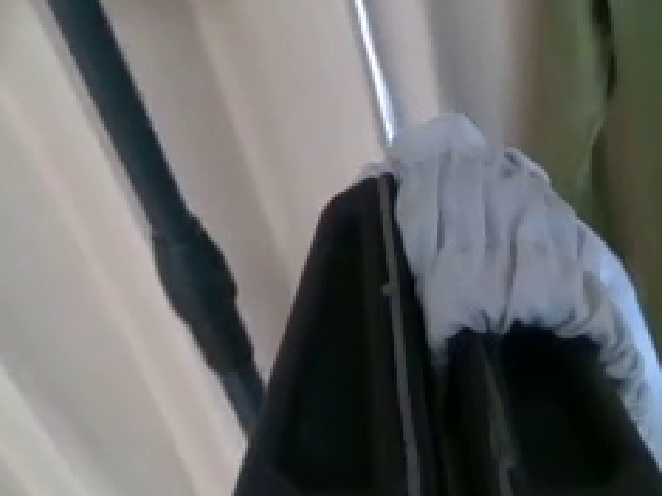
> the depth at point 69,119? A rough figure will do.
~61 cm
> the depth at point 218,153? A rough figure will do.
~65 cm
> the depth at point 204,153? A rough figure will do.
~65 cm
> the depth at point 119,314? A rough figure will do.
~74 cm
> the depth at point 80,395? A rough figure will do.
~82 cm
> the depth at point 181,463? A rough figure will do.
~92 cm
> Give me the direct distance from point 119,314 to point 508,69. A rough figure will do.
~36 cm
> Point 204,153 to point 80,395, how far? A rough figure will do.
~30 cm
